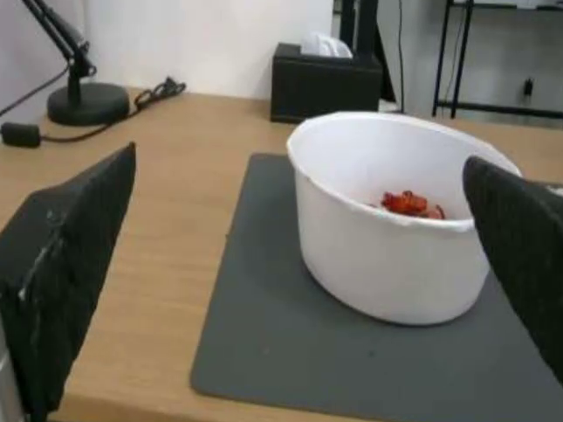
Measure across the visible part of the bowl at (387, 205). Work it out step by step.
Actual size ≈ 22.2 cm
Edges: (355, 309), (415, 118)
Size in the image = √((415 - 355)² + (309 - 118)²) = 200 px
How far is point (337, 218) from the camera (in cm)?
36.5
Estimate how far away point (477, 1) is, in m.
2.589
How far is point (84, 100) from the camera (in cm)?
76.6
